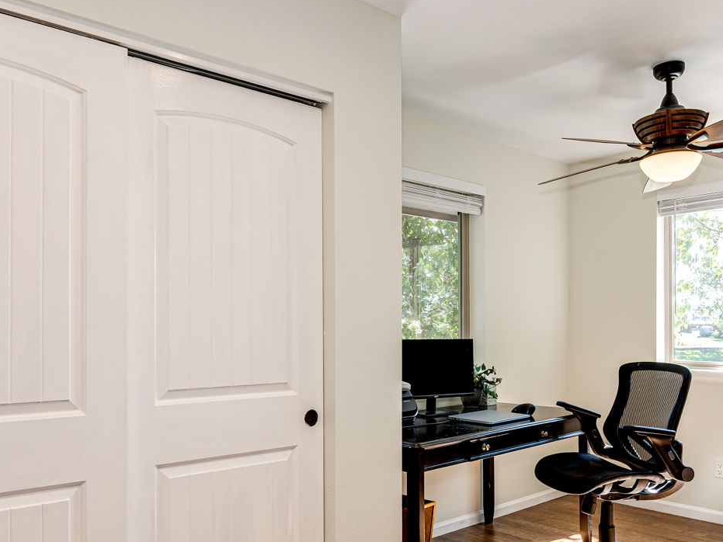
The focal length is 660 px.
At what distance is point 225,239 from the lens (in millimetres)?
2140

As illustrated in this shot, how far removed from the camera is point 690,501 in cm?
435

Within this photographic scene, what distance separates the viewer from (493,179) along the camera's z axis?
14.6ft

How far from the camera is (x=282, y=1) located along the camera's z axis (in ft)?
7.58

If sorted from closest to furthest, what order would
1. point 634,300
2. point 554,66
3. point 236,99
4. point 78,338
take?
point 78,338
point 236,99
point 554,66
point 634,300

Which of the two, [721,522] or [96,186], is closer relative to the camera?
[96,186]

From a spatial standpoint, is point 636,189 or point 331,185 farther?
point 636,189

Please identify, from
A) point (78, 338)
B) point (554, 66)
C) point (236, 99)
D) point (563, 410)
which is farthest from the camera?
point (563, 410)

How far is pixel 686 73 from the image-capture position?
339 centimetres

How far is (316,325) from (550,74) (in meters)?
1.88

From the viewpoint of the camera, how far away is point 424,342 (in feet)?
11.4

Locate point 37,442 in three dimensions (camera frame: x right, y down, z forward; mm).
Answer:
(-874, 463, 1680)

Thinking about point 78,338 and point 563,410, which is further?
point 563,410

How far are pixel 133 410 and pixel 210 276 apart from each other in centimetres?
49

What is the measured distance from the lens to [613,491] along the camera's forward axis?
3.06 metres

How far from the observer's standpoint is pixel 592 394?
4833 mm

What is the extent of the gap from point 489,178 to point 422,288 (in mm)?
926

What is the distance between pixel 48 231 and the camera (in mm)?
1754

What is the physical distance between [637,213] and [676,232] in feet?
0.91

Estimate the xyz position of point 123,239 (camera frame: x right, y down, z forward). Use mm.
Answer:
(-699, -86, 1885)

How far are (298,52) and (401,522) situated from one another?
6.18 ft

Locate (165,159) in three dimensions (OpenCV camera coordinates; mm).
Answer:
(-613, -337, 2029)

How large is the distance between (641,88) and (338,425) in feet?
8.02
